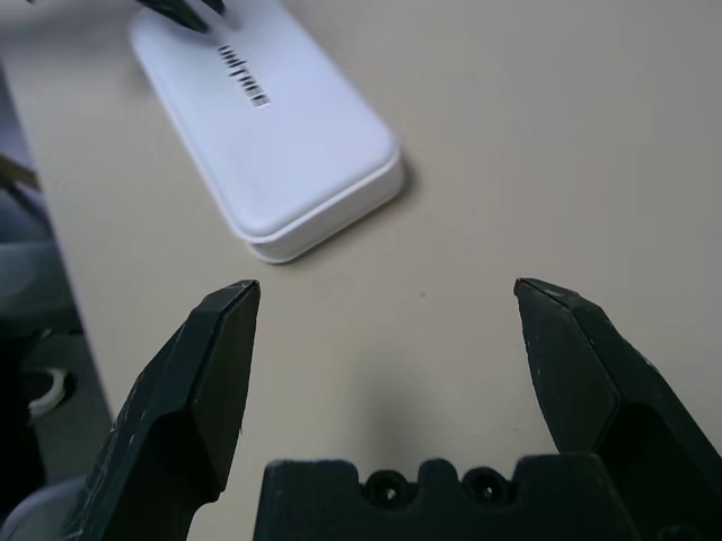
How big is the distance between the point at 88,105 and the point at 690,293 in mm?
344

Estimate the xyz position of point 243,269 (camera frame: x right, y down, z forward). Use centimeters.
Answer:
(-5.3, 0.0, 21.6)

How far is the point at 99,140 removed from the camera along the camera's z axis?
0.882 ft

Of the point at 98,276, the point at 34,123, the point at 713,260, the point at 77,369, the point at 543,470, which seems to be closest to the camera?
the point at 543,470

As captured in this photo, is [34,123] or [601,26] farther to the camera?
[34,123]

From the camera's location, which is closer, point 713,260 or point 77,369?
point 713,260

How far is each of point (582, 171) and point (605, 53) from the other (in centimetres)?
7.7

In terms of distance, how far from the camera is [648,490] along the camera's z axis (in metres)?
0.074

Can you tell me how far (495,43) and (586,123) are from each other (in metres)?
0.073

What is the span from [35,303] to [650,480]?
0.464m

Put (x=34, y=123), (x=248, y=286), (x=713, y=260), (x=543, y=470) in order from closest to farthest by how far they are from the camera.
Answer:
(x=543, y=470)
(x=248, y=286)
(x=713, y=260)
(x=34, y=123)

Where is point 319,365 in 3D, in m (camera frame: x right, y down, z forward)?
(-0.014, 0.041, 0.190)

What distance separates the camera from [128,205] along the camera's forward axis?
0.244 m

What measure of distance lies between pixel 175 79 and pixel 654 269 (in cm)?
25.3

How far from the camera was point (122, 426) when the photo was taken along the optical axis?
7.2 cm

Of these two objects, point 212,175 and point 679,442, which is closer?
point 679,442

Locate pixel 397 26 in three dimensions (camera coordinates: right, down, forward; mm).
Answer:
(27, -148, 269)

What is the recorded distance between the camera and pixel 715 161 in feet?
0.648

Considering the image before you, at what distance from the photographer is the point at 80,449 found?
973 mm

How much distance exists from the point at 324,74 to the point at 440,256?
113 mm

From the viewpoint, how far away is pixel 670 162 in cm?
20.1

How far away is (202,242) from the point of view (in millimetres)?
226

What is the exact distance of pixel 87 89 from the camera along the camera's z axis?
0.954ft
